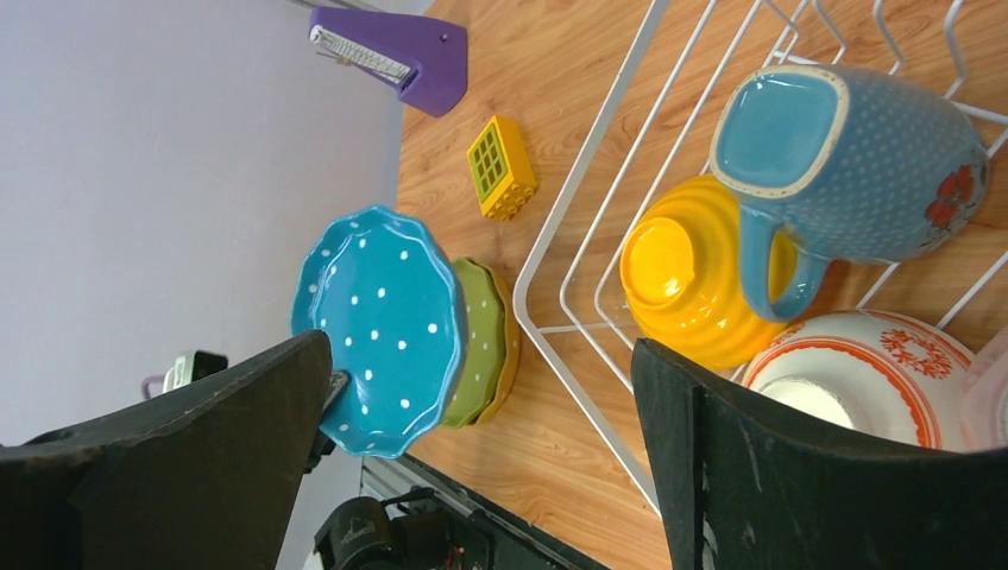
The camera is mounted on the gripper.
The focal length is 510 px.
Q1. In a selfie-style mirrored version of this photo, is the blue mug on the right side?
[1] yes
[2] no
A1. 2

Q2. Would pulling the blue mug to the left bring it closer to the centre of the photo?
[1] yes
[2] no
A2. 1

